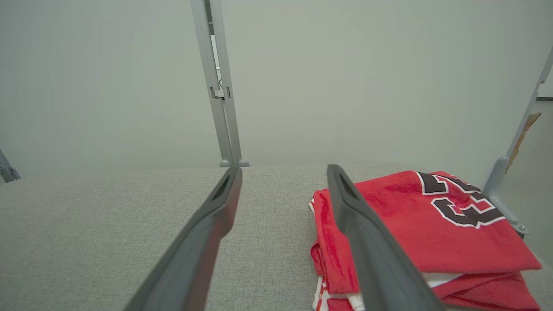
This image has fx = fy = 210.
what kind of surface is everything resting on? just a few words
a speckled grey surface
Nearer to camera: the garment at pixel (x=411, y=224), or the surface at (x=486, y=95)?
the garment at pixel (x=411, y=224)
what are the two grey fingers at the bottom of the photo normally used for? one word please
gripping
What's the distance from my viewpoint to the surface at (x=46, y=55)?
66.5 cm
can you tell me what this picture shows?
a gripper's two fingers reach over a speckled grey surface toward a folded red cloth item with black and white markings, with a pale panel and metal posts behind.
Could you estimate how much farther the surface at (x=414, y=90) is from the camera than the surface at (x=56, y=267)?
39.7 cm
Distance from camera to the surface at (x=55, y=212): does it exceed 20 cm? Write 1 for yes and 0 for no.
1
